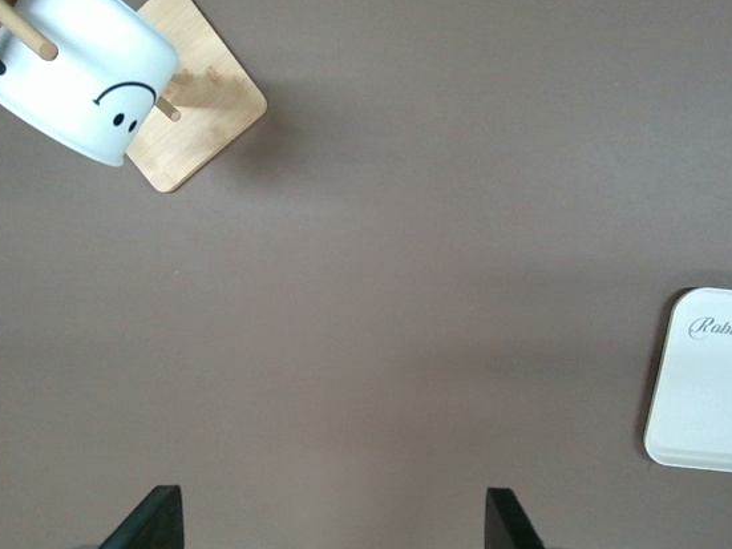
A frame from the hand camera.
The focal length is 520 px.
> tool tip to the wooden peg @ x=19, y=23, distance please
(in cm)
Approximately 28.3 cm.
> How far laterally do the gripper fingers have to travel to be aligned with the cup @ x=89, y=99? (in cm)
Something like 15.6 cm to the left.
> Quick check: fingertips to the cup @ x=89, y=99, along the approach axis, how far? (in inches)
6.2 in along the approach axis.
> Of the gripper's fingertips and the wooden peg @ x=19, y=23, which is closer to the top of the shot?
The wooden peg @ x=19, y=23 is closer to the top edge than the gripper's fingertips.
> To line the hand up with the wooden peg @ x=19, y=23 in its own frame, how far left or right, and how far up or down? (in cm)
Move 16.4 cm to the left and 20.2 cm up.
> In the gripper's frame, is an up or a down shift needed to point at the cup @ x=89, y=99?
For pointing at the cup @ x=89, y=99, the required vertical shift in the gripper's frame is up.
